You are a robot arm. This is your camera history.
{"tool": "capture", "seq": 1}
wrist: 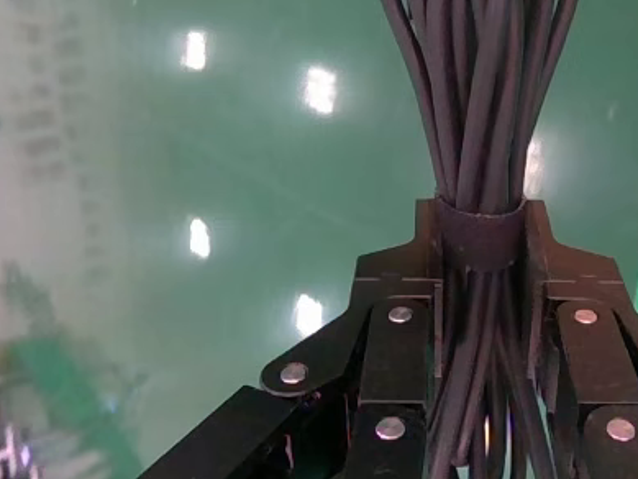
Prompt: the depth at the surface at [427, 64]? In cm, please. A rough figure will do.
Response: 14

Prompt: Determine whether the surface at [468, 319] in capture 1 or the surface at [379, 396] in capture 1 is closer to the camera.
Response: surface at [379, 396] in capture 1

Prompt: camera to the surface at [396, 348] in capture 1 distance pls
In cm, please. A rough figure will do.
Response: 11

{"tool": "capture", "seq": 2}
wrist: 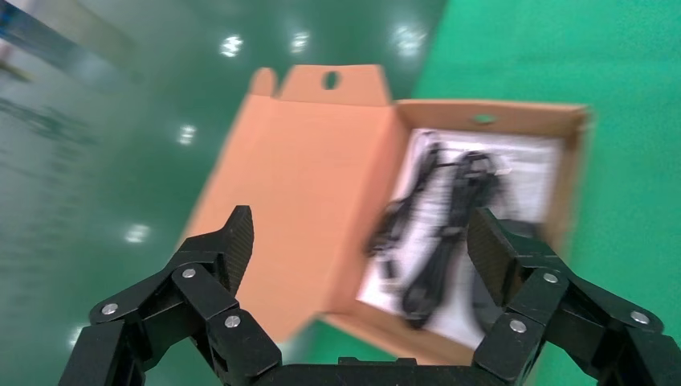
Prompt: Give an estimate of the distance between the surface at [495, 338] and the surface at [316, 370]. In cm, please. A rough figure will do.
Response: 4

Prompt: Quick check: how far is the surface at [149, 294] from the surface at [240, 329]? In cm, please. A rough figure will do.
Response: 3

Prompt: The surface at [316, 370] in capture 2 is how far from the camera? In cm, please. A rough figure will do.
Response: 7

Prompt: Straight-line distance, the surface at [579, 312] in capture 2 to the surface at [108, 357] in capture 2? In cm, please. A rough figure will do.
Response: 12

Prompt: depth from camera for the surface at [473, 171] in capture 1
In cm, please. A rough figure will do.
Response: 14

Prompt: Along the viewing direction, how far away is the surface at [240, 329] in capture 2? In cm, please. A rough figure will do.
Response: 8

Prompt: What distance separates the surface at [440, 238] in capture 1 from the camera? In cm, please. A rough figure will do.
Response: 15

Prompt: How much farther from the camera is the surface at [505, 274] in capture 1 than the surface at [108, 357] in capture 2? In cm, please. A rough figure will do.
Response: 7

